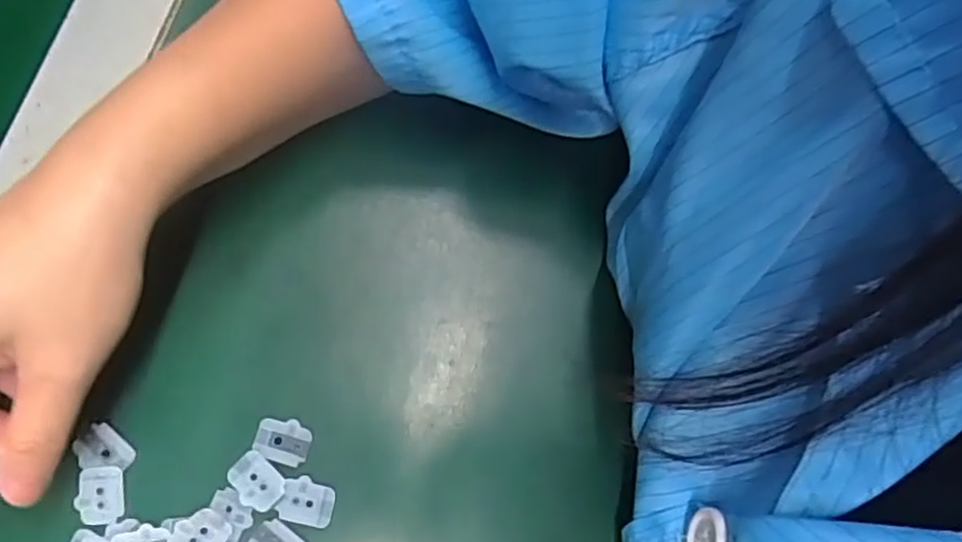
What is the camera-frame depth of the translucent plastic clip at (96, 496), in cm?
26.2
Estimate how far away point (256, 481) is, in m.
0.258
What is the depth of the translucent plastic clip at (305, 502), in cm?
26.2
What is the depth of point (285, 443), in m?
0.266
